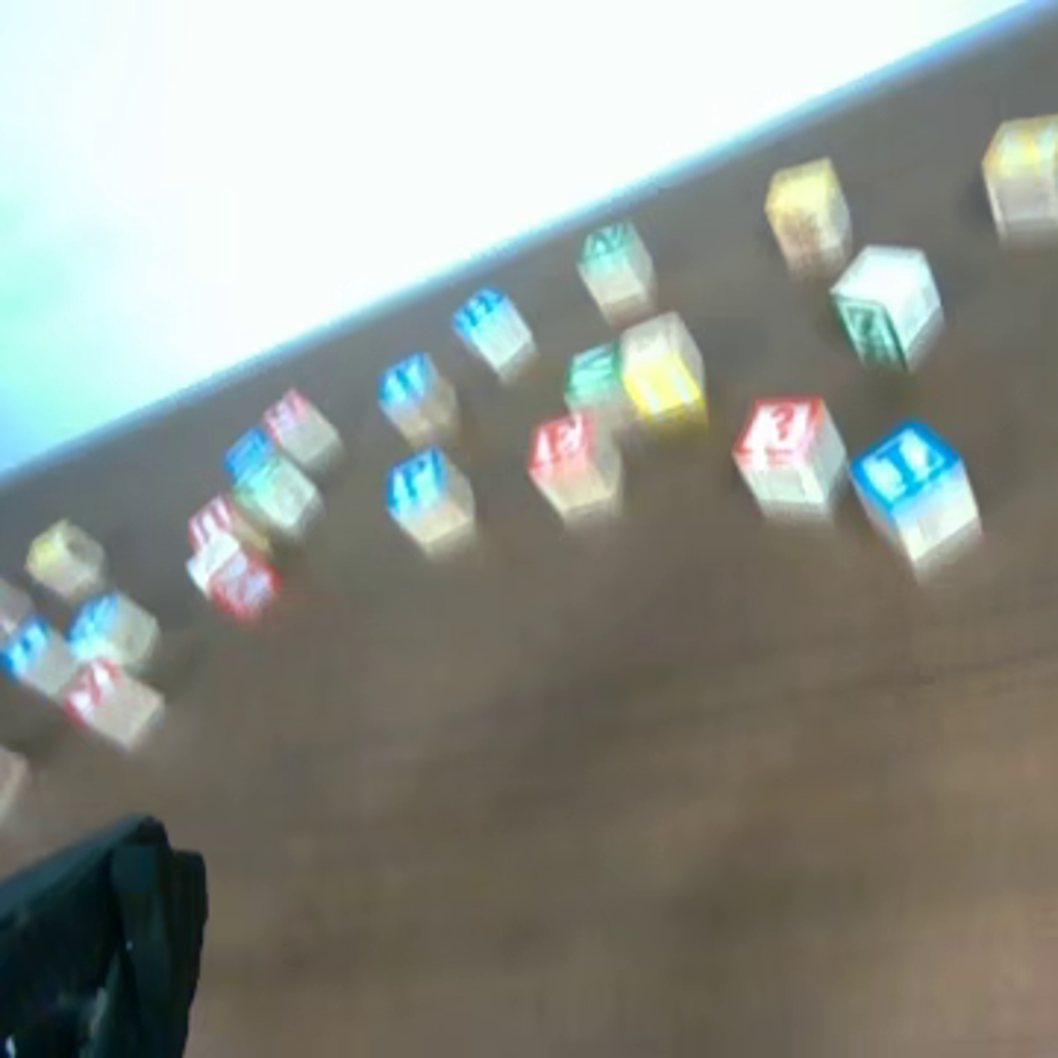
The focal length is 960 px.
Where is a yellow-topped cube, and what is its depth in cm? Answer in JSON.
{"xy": [662, 362], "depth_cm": 44.0}
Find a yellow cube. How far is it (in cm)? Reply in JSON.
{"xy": [1033, 180], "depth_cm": 40.8}
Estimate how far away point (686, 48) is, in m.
0.561
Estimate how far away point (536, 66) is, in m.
0.569
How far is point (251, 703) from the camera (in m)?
0.473
